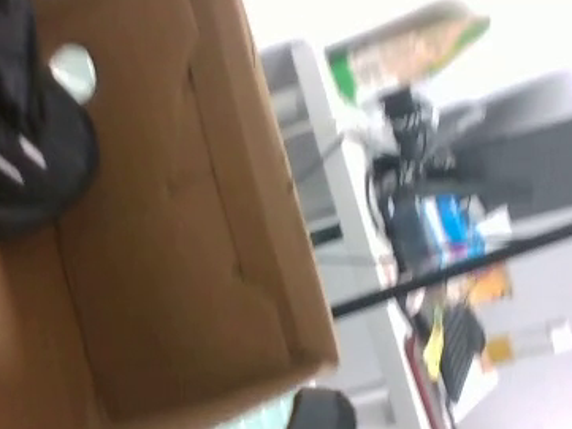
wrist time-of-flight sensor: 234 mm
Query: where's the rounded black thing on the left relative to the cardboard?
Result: In the cardboard box
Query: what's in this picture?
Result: A blurry, tilted view of an open cardboard box with a dark object in it, beside a white surface cluttered with assorted items.
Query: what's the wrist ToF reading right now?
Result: The wrist time-of-flight sensor reads 234 mm.
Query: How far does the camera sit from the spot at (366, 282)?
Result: around 119.1 centimetres
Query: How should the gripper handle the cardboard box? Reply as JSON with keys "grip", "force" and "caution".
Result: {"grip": "pinch one side wall near the rim", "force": "light to moderate", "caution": "cardboard can crease or bend, and there are things inside that may shift"}
